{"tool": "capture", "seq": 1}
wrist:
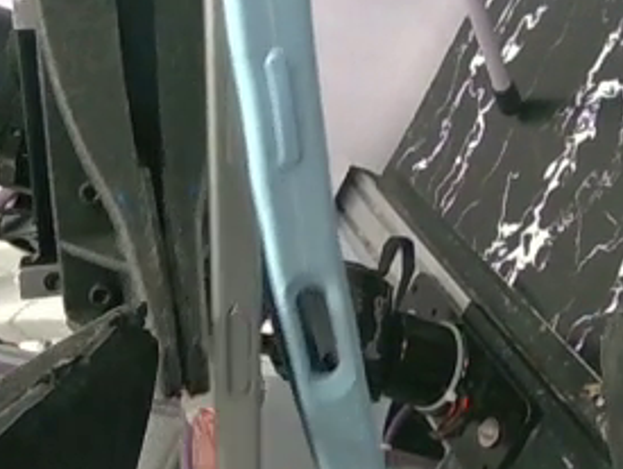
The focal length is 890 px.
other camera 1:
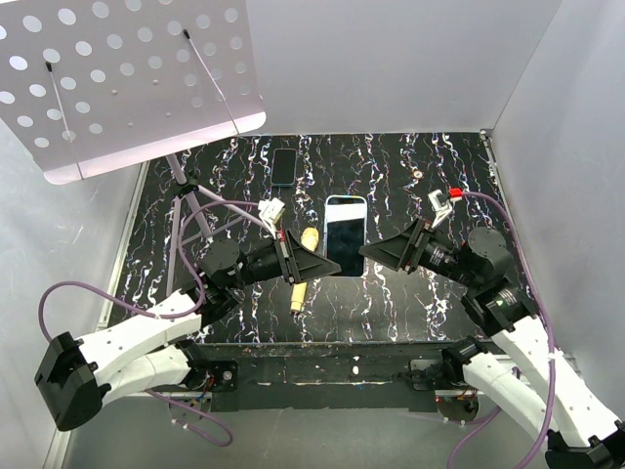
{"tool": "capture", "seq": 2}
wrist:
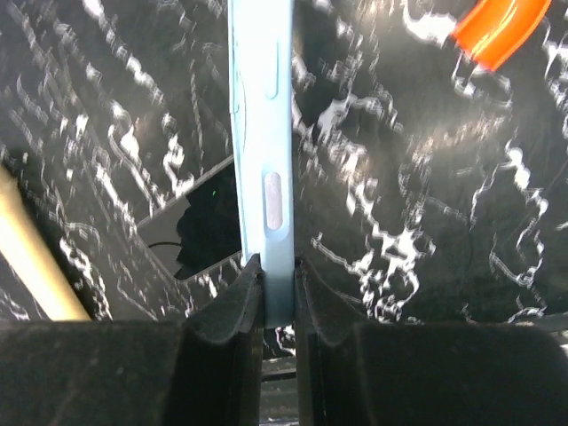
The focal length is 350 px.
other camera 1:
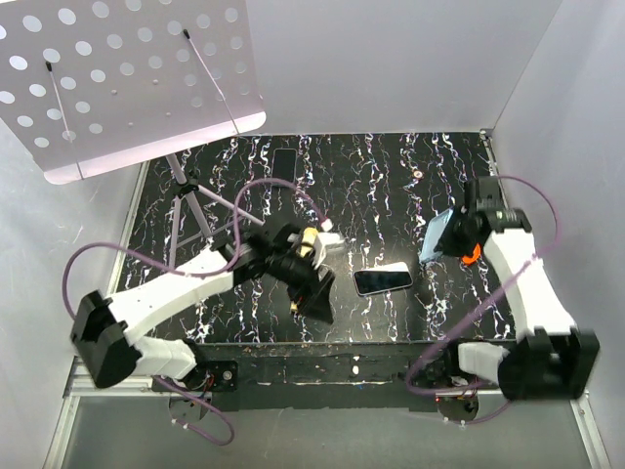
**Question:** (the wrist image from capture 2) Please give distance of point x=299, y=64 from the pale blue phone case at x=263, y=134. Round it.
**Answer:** My estimate is 0.15 m.

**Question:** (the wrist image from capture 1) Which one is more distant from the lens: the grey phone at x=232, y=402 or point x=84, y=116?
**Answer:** The more distant is point x=84, y=116.

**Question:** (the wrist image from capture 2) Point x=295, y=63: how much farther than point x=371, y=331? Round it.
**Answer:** 0.20 m more distance.

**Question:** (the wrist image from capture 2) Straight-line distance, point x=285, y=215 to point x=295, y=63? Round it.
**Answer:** Straight line: 0.16 m.

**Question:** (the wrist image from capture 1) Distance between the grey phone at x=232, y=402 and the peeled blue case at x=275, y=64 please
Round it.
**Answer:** Close to 0.06 m.

